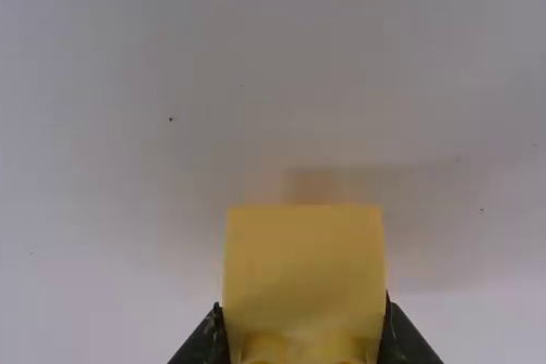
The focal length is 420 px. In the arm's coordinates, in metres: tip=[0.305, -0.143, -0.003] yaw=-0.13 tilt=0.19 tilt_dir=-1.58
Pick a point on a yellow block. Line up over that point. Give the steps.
Yellow block: pixel (304, 271)
Spot straight below the gripper: (291, 330)
Gap right in the image: about 0.003 m
Gap up in the image: about 0.018 m
Image right, in the arm's axes = (cos(yaw), sin(yaw)) = (cos(-0.13), sin(-0.13)) = (0.992, -0.130)
Image up, in the arm's axes = (-sin(yaw), cos(yaw)) = (0.130, 0.992)
Move = gap right * image right + gap up * image up = 0.003 * (0.992, -0.130) + 0.018 * (0.130, 0.992) = (0.005, 0.017) m
Goal = tip + move = (0.305, -0.143) + (0.005, 0.017) = (0.310, -0.126) m
Length of the move = sqrt(0.005^2 + 0.017^2) = 0.018 m
Lined up to begin with (within 0.02 m)? 0.018 < 0.02, so yes
